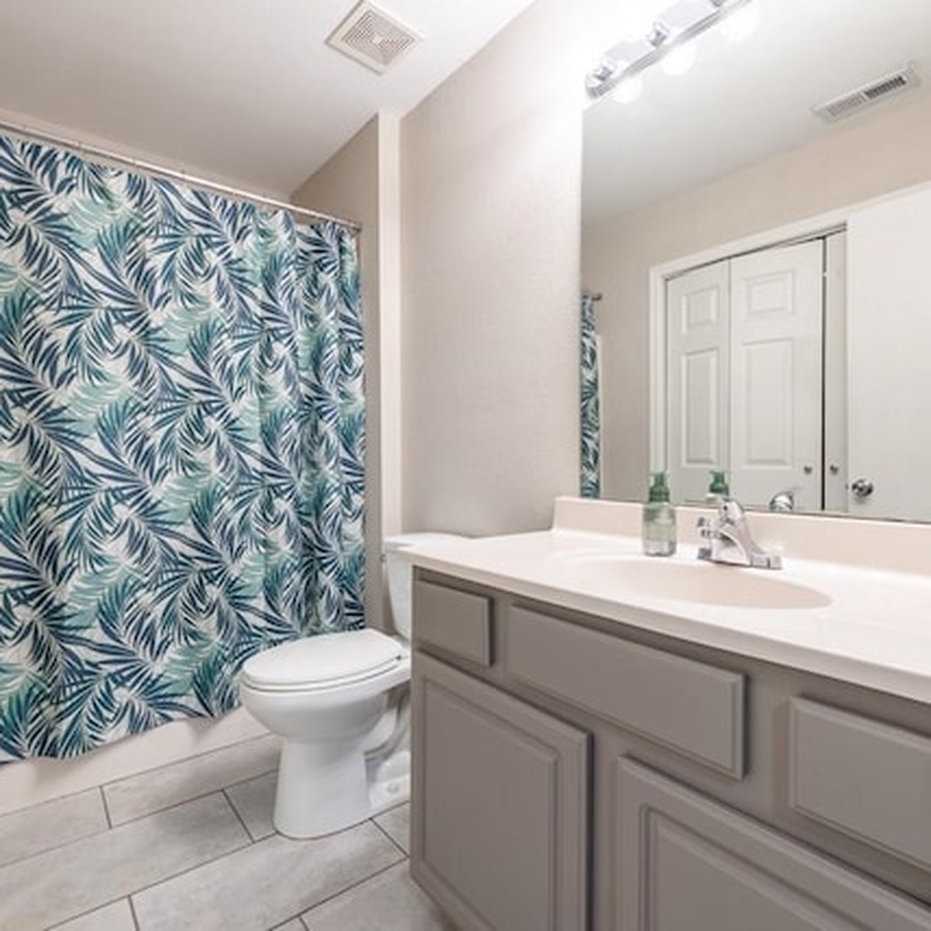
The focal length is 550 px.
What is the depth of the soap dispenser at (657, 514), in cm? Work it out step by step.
Edges: (659, 471), (659, 557)
Physical span ≈ 18.2 cm
Span in pixels = 557 − 471 = 86 px
Distance from the camera = focal length × physical span / span in pixels = 550 × 18.2 / 86 = 116.4 cm
